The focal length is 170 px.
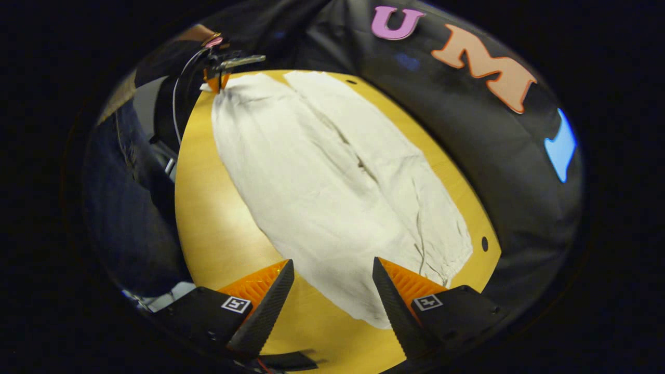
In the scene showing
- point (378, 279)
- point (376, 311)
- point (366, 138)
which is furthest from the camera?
point (366, 138)

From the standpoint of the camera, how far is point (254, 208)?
0.202 meters

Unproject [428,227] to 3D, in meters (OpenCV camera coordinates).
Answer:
(0.183, 0.079, 0.276)

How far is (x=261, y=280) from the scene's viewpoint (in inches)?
3.97

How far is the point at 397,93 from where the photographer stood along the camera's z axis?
527 mm

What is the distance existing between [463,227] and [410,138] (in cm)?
32.2

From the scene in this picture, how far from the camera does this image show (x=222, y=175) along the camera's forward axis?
8.17 inches

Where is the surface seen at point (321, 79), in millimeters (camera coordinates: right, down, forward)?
(-43, -460, 477)

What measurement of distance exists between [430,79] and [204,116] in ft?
2.261

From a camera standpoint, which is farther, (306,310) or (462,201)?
(462,201)

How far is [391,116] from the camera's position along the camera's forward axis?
1.593 ft

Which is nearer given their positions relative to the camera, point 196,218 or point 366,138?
point 196,218

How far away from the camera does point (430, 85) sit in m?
0.388

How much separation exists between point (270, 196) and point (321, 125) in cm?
22.0

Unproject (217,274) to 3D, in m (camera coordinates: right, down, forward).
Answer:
(-0.140, 0.114, 0.140)

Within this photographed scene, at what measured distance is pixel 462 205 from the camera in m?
0.360

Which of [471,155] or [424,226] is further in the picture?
[471,155]

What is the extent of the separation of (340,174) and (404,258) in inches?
7.45

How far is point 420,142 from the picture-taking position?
0.452 meters

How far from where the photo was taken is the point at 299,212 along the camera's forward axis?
21.8cm

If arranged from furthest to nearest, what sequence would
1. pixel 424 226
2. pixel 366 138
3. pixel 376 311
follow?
1. pixel 366 138
2. pixel 424 226
3. pixel 376 311

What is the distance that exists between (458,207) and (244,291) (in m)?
0.475

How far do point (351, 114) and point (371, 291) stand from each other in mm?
439
